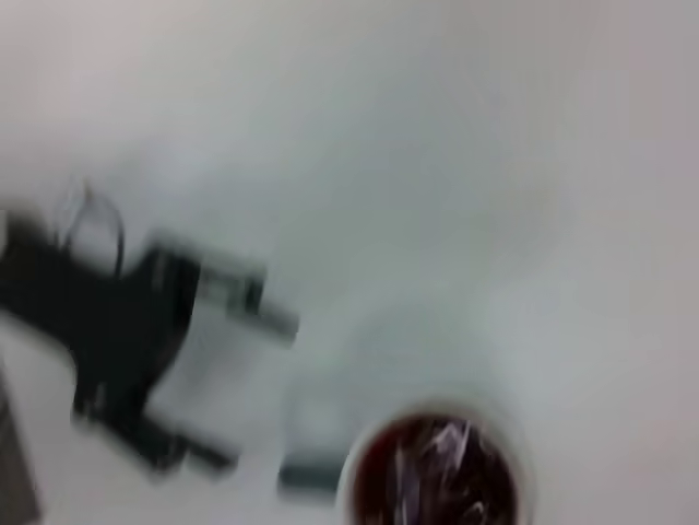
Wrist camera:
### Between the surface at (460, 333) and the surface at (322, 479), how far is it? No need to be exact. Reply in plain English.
Estimated: 11 cm.

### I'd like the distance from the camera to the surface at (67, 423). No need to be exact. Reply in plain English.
The depth is 40 cm.

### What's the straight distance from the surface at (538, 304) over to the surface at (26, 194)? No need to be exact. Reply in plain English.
Somewhere around 33 cm.

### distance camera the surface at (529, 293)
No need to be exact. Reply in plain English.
Its depth is about 37 cm.

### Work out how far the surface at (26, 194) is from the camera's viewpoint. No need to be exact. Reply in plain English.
It's about 44 cm away.

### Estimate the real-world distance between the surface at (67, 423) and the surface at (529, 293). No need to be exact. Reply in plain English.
Looks like 28 cm.

